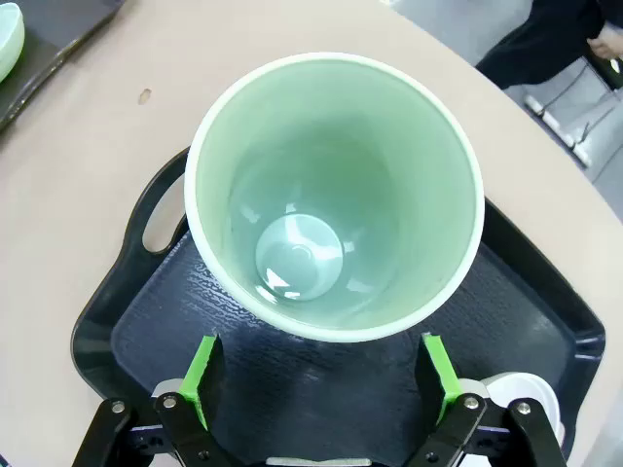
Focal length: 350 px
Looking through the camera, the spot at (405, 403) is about 24.4 centimeters away.
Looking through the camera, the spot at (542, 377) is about 26.4 centimeters away.
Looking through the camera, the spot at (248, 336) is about 23.8 centimeters away.
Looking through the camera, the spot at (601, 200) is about 31.4 centimeters away.
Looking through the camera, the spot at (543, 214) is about 29.5 centimeters away.
